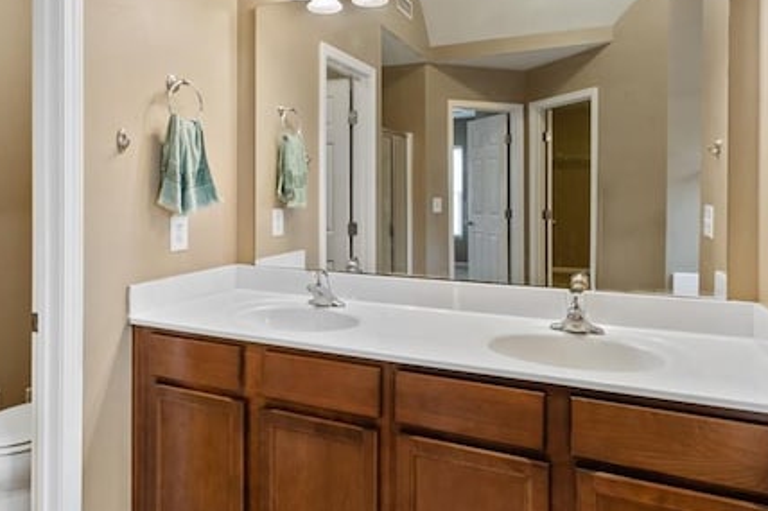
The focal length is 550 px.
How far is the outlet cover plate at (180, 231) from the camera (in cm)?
196.7
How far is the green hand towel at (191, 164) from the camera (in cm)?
187.4
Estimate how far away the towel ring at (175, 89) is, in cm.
193.8
